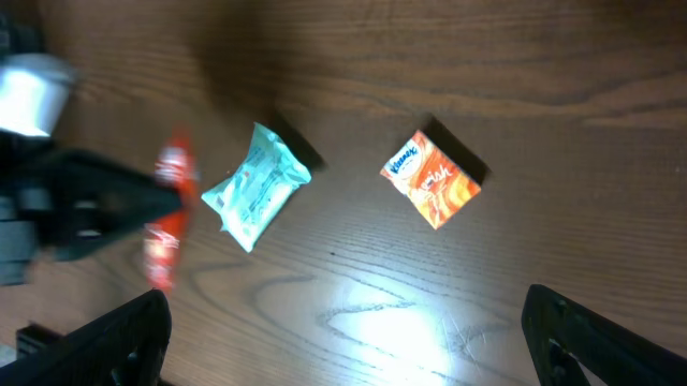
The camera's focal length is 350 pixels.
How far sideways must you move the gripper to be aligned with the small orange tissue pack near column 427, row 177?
Right 2.8 inches
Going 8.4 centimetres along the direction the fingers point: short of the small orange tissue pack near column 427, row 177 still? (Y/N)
Y
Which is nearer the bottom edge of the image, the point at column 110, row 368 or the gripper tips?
The point at column 110, row 368
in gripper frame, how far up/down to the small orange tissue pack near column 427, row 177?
Down 1.6 inches
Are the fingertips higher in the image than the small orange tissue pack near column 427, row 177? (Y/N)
N
